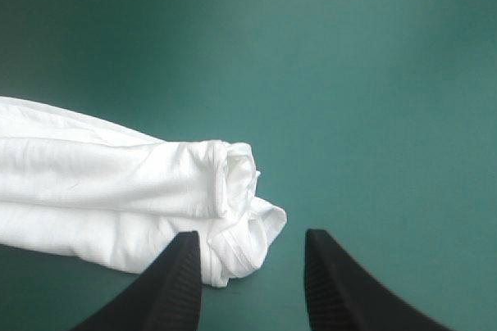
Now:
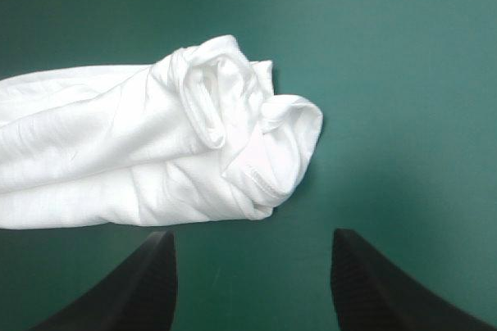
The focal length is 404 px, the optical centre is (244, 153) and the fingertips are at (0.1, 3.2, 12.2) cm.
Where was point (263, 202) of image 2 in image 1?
[234, 271]
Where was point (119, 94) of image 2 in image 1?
[147, 152]
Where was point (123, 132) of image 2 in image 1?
[143, 182]
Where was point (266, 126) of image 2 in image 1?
[249, 215]
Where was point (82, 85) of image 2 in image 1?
[91, 131]
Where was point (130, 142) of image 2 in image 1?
[143, 192]
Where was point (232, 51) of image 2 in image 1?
[251, 155]
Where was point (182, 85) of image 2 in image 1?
[221, 166]
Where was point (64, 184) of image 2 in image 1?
[40, 208]
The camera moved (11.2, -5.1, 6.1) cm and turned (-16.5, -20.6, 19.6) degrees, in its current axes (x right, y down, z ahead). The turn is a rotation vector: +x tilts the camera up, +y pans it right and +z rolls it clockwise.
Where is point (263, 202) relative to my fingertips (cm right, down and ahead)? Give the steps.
In image 1: (234, 271)
Lens distortion: small
Without the rotation = (234, 271) rotated by (16.5, 20.6, -19.6) degrees = (402, 127)
Disparity in x = 402 − 263 = 139 px
Pixels from centre = 402 − 244 = 158 px
Depth = (focal length × move right − pixels from centre × move ahead) / disparity = (404 × 11.2 − 158 × 6.1) / 139 = (4524.8 − 963.8) / 139 = 3561 / 139 = 25.6 cm
Right of the camera = (x − centre x) × depth / focal length = (263 − 244) × 25.6 / 404 = 1.2 cm
Down from the camera = (y − centre y) × depth / focal length = (202 − 153) × 25.6 / 404 = 3.1 cm
Offset = (right, down, depth) − fingertips = (1.2, 3.1, 25.6) − (0.1, 3.2, 12.2) = (1.1, -0.1, 13.4) cm
If I closed now, would that point be between the fingertips? no
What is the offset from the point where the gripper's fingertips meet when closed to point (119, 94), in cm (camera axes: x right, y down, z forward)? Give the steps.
In image 1: (147, 152)
Lens distortion: small
Without the rotation = (147, 152) rotated by (16.5, 20.6, -19.6) degrees = (277, 43)
Disparity in x = 277 − 119 = 158 px
Pixels from centre = 277 − 244 = 33 px
Depth = (focal length × move right − pixels from centre × move ahead) / disparity = (404 × 11.2 − 33 × 6.1) / 158 = (4524.8 − 201.3) / 158 = 4323.5 / 158 = 27.4 cm
Right of the camera = (x − centre x) × depth / focal length = (119 − 244) × 27.4 / 404 = -8.5 cm
Down from the camera = (y − centre y) × depth / focal length = (94 − 153) × 27.4 / 404 = -4.0 cm
Offset = (right, down, depth) − fingertips = (-8.5, -4.0, 27.4) − (0.1, 3.2, 12.2) = (-8.6, -7.2, 15.2) cm
If I closed now, would that point be between the fingertips? no
